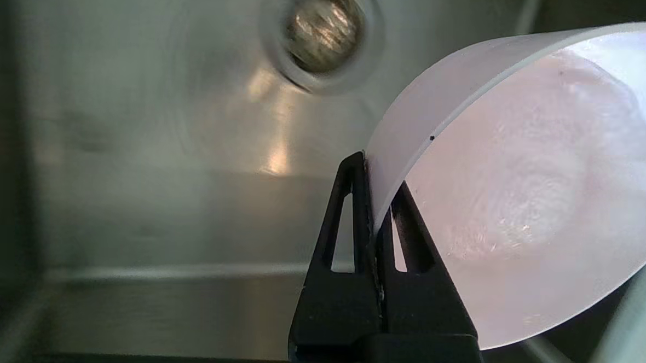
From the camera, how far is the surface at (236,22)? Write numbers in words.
Thirty-two centimetres.
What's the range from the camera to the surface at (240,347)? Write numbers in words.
Thirty-two centimetres.
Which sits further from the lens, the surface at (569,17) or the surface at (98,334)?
The surface at (569,17).
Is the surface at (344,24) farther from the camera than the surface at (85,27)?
Yep.
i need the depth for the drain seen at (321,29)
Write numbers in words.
Thirty-four centimetres.
